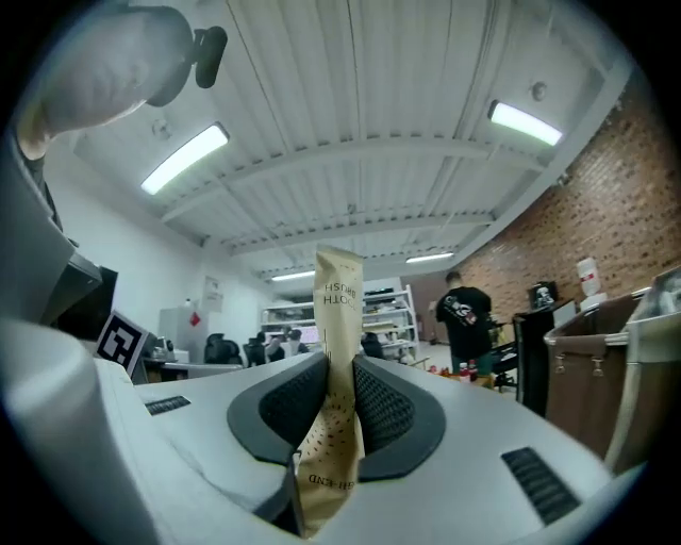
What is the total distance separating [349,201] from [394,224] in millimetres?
1527

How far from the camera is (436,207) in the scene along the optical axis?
352.6cm

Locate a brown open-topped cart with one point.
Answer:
(602, 373)

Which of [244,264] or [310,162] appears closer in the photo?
[310,162]

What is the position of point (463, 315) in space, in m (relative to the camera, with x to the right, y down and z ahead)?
(2.005, 0.595, 1.995)

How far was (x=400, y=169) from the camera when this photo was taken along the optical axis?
2.507 meters

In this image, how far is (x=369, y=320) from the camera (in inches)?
249.33

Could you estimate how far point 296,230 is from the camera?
431.7 centimetres

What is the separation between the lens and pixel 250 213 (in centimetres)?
337.9

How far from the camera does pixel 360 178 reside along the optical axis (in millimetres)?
2729

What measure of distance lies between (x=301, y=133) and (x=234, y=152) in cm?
111.5

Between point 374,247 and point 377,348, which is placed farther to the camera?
point 374,247

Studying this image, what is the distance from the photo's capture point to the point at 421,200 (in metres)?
3.324

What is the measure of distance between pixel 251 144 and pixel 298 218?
2080 mm

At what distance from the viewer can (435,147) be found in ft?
5.737

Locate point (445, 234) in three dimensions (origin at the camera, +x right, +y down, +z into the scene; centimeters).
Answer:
(407.2, -149.5, 492.5)

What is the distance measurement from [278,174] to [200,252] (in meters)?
3.393

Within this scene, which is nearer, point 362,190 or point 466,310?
point 466,310

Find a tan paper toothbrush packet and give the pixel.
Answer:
[338, 304]
